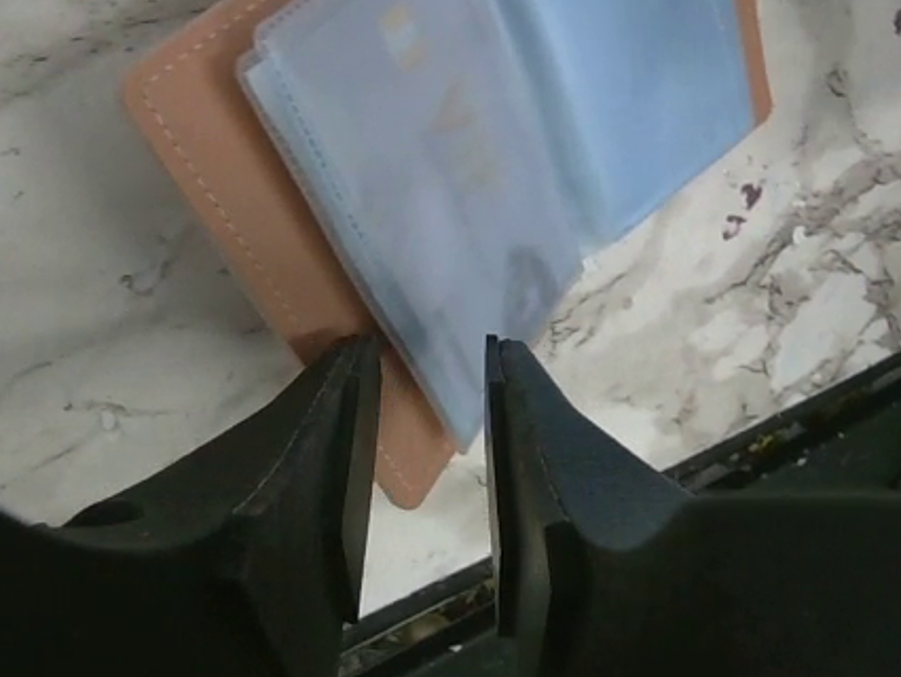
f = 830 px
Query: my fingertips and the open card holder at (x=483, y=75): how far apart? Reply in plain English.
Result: 58 millimeters from the fingertips.
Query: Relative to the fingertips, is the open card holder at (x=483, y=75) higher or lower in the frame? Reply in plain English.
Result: The open card holder at (x=483, y=75) is higher in the frame.
